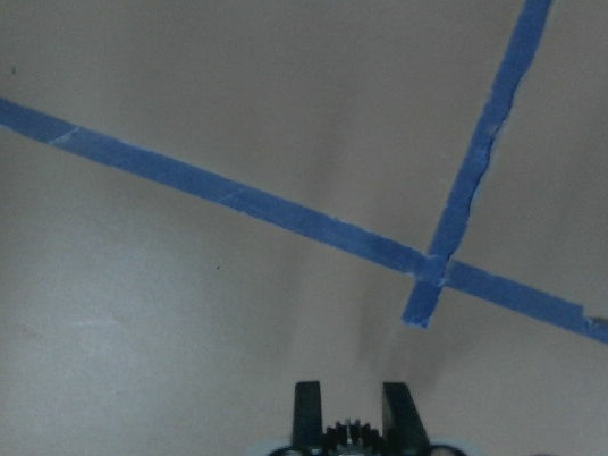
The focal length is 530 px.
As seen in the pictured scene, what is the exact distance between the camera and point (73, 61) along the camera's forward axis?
0.187m

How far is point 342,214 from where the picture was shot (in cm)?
18.7

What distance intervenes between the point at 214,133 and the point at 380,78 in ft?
0.200

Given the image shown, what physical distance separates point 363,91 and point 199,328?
10.3 cm

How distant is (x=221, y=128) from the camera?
186 millimetres

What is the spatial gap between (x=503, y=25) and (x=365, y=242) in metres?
0.088

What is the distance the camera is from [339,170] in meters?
0.186

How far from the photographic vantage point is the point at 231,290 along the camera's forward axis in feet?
0.628

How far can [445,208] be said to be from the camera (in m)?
0.185

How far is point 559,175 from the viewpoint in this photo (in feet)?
0.600

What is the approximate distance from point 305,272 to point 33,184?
0.103m

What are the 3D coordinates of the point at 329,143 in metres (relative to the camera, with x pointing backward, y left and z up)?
(-0.185, -0.009, 0.030)

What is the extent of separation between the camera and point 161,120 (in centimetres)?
18.7

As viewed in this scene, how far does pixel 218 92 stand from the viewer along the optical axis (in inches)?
7.30

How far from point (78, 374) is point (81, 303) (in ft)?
0.089

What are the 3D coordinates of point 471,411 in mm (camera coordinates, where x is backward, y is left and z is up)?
(-192, -61, -67)

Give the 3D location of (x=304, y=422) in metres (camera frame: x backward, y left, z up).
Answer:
(-0.133, 0.000, -0.049)

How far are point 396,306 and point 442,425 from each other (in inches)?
1.87
